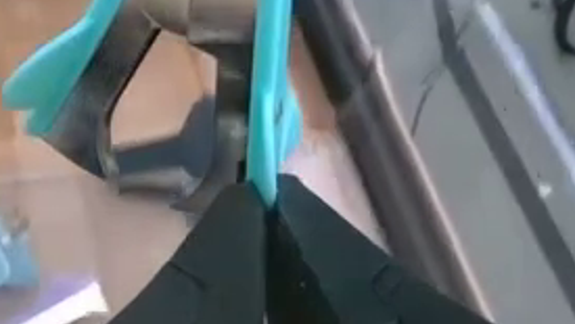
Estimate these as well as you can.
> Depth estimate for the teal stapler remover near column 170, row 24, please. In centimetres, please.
Its depth is about 10.7 cm.
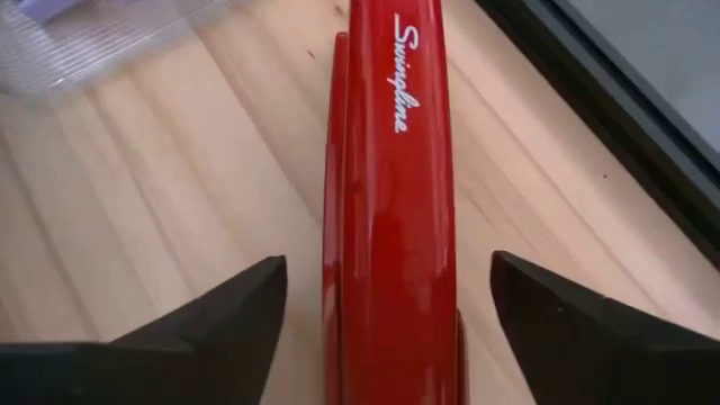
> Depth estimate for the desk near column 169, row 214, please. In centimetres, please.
Its depth is about 14.7 cm.
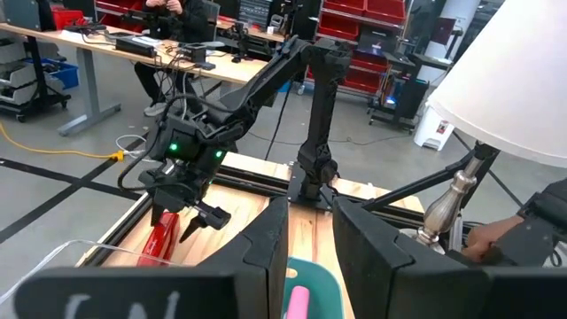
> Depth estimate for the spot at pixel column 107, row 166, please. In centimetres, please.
Its depth is about 221.1 cm.
